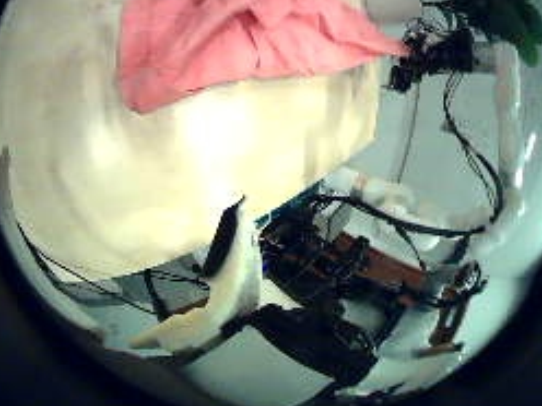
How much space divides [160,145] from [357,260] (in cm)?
44.4

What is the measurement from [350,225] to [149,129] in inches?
73.85

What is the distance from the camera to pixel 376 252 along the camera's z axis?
4.853 ft

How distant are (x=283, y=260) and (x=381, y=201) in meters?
0.600

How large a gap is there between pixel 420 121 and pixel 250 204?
1198mm

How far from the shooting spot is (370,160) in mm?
1227

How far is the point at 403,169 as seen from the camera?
1.061 meters

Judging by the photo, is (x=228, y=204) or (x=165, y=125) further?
(x=228, y=204)

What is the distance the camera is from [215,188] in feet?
0.950

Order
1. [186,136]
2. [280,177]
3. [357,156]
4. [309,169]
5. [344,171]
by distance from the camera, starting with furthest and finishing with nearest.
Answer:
[357,156], [344,171], [309,169], [280,177], [186,136]

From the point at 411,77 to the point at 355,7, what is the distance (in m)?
0.293

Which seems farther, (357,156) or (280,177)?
(357,156)

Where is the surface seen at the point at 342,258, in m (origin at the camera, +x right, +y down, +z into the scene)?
(0.168, 0.150, 0.415)

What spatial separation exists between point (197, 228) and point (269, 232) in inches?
11.98

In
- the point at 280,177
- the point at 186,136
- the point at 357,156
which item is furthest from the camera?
the point at 357,156

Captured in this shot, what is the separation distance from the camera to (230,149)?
0.263 metres

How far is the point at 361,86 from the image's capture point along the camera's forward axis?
419 mm

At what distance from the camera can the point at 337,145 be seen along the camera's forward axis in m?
0.482

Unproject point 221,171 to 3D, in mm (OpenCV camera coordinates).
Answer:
(-83, -49, 277)

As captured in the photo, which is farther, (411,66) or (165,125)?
(411,66)

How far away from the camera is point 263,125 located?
27.3 cm

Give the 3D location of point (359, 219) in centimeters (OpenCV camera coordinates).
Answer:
(89.3, 23.1, 167.8)

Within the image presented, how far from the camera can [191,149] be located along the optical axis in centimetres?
22.2
